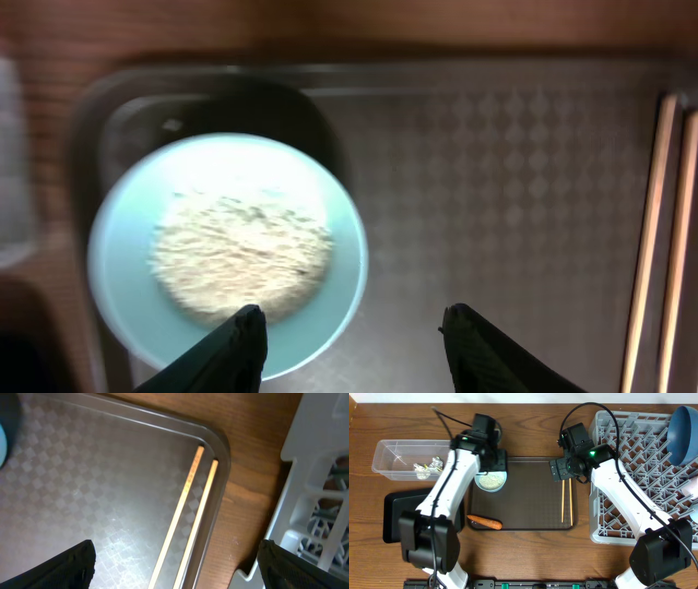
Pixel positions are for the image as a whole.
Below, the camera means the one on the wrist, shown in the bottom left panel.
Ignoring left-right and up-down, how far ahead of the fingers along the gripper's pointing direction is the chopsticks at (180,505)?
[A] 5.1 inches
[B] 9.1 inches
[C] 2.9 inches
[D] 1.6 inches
A
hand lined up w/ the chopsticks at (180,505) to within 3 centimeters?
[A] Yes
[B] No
B
